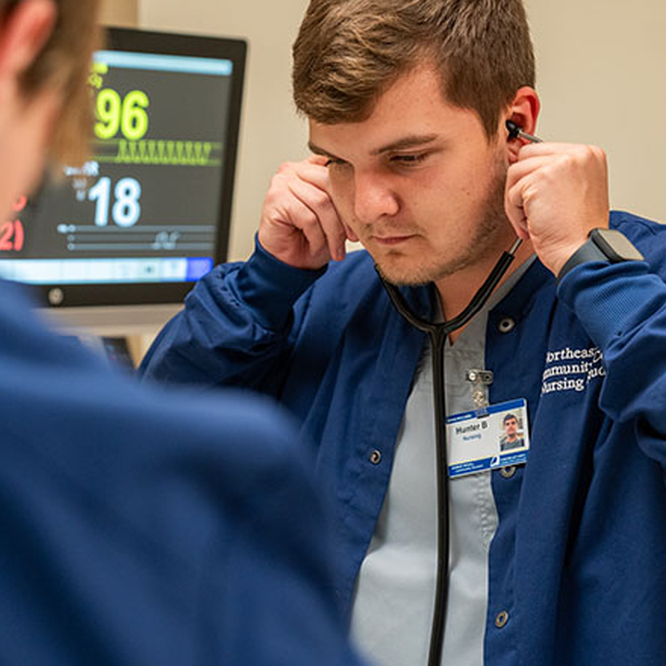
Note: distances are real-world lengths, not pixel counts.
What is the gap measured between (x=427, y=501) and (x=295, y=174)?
1.71ft

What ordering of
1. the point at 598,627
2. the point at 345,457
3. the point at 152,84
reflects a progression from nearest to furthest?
the point at 598,627 → the point at 345,457 → the point at 152,84

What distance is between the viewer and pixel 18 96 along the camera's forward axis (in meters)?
0.51

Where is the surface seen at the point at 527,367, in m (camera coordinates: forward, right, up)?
(1.42, 0.24, -0.04)

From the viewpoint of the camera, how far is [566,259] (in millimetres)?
1312

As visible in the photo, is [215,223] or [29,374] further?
[215,223]

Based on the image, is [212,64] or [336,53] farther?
[212,64]

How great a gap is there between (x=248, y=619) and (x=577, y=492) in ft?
3.14

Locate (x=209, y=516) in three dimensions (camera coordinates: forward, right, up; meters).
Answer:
(0.41, -0.04, -0.07)

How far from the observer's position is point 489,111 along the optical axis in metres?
1.44

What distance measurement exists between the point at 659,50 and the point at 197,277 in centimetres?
115

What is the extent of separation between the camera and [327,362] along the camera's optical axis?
1635mm

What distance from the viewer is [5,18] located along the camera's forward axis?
1.62 feet

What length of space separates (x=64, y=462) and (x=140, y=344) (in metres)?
2.44

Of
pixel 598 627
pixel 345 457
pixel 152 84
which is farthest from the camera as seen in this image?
pixel 152 84

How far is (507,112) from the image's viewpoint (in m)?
1.47

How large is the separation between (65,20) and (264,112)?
206 centimetres

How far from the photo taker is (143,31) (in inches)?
86.5

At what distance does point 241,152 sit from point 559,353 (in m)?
1.35

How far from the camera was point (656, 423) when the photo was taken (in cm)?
119

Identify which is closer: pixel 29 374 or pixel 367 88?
pixel 29 374

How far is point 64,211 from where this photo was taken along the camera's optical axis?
2.23 m

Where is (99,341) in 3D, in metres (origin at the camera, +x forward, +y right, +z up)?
(2.25, -0.45, -0.02)
